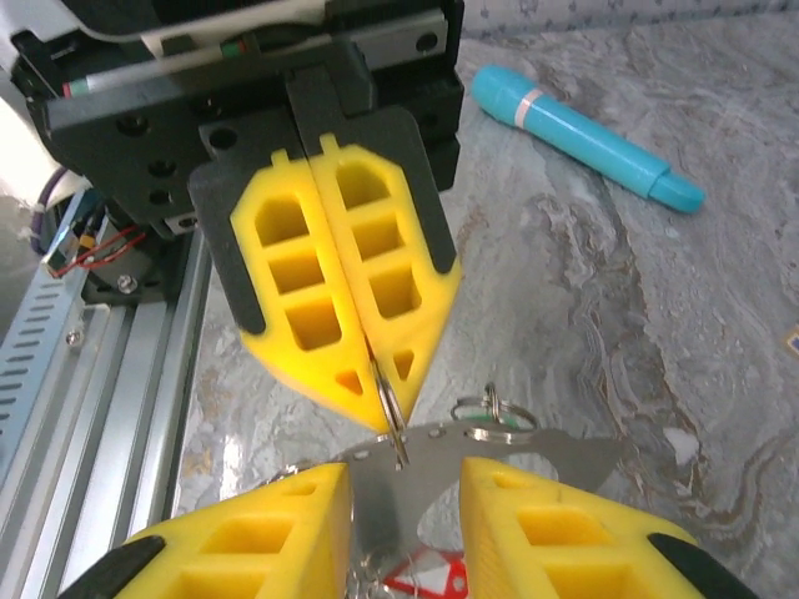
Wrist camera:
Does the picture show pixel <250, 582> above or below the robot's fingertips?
below

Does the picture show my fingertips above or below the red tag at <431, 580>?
above

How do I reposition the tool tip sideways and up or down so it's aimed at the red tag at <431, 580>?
right 0.6 in, then down 6.2 in

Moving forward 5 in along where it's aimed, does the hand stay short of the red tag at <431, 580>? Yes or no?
no

